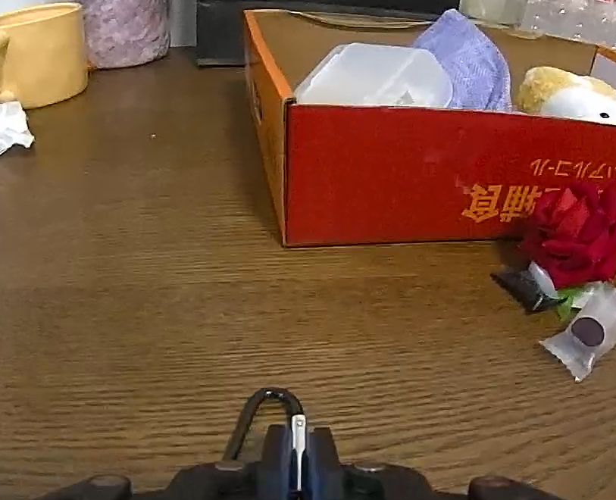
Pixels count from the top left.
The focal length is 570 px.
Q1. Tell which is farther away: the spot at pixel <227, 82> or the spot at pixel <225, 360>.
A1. That's the spot at pixel <227, 82>.

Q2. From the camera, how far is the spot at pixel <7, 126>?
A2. The spot at pixel <7, 126> sits about 35.6 cm away.

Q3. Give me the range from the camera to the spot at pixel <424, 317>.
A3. 22.9 cm.

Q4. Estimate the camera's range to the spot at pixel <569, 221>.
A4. The spot at pixel <569, 221> sits about 23.0 cm away.

